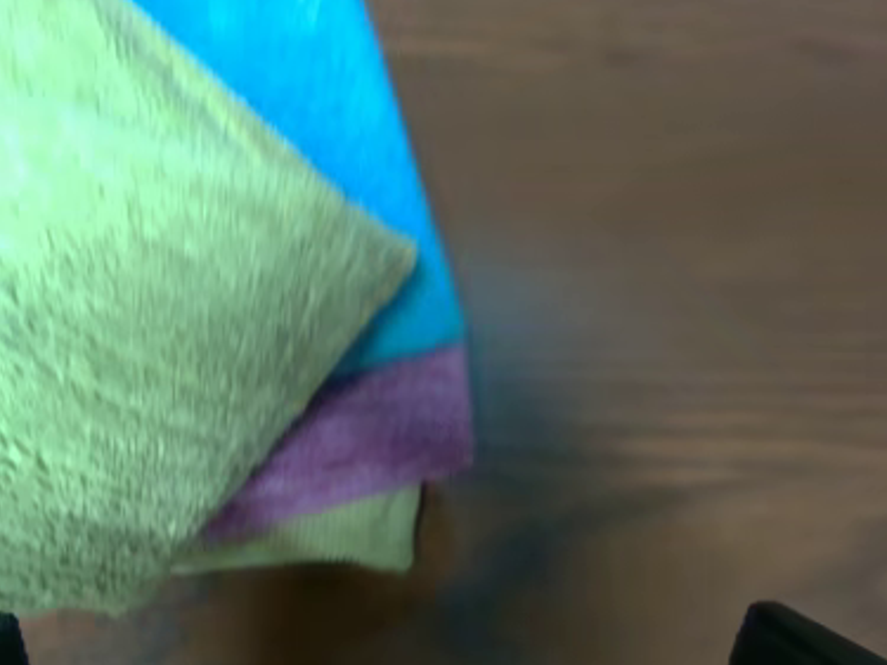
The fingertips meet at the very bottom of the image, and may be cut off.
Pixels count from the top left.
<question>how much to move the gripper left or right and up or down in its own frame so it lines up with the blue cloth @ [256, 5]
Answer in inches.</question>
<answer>left by 1.1 inches, then up by 2.8 inches</answer>
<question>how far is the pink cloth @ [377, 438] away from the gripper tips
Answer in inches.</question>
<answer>~3.7 inches</answer>
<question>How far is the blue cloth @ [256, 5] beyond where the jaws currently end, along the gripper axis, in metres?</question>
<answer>~0.155 metres</answer>
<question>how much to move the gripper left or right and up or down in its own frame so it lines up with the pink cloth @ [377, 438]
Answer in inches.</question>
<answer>right by 0.1 inches, then down by 1.0 inches</answer>
